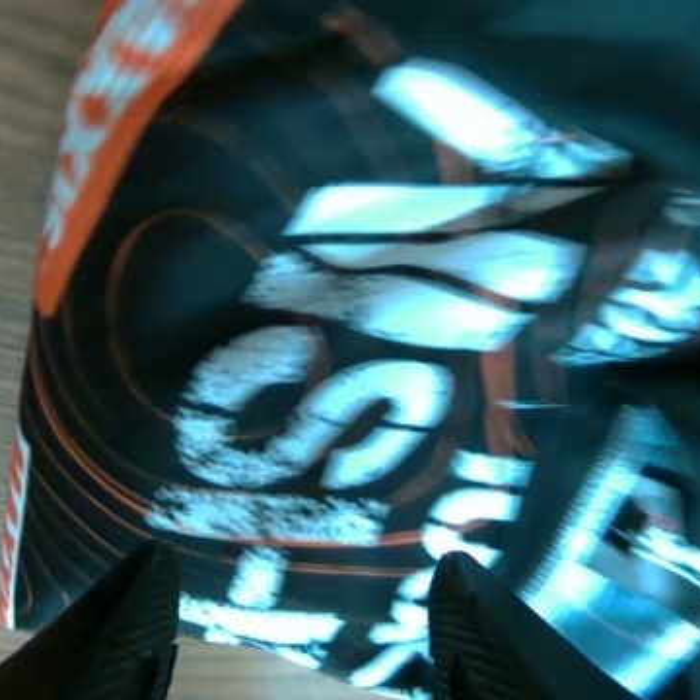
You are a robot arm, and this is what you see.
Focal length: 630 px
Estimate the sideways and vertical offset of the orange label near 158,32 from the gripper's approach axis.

Left 0.027 m and up 0.074 m.

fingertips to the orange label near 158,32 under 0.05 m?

No.

